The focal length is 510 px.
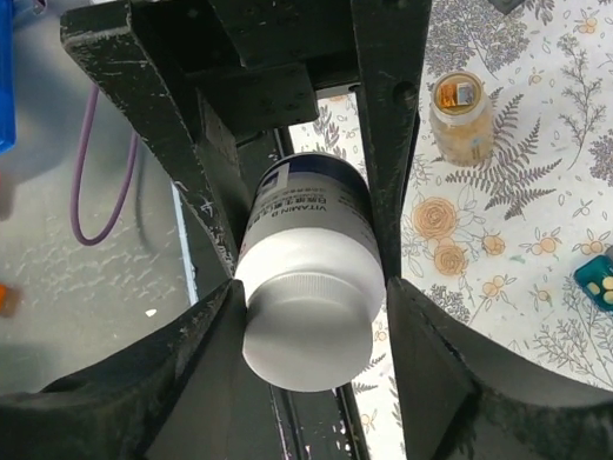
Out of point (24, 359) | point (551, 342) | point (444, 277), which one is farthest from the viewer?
point (24, 359)

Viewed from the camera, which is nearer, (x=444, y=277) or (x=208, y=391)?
(x=208, y=391)

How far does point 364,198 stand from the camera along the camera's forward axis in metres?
0.193

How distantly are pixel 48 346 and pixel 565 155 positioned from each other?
57.1 centimetres

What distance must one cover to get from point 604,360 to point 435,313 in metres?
0.355

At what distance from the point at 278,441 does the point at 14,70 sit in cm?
62.4

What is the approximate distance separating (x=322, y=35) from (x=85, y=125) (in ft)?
1.371

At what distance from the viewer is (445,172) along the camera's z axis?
0.470 meters

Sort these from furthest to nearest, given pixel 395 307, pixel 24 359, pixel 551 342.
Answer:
pixel 24 359 → pixel 551 342 → pixel 395 307

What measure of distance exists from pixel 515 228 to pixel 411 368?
367mm

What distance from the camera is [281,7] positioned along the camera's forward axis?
0.485ft

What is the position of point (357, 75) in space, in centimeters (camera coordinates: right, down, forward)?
(2.1, -6.3, 20.7)

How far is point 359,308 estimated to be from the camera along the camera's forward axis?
14.5 centimetres

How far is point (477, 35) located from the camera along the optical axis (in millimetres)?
491

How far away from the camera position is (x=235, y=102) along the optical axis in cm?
19.8

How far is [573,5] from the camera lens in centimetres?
46.5

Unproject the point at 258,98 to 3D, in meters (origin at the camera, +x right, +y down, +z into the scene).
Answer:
(-0.019, -0.051, 0.198)

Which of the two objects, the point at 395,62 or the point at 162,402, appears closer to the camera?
the point at 162,402

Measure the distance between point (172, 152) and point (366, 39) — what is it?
0.236ft

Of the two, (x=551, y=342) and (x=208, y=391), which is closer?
(x=208, y=391)

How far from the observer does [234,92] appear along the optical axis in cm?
19.2

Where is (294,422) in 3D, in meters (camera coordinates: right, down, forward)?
(-0.010, 0.175, 0.463)

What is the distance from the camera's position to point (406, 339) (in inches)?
4.36
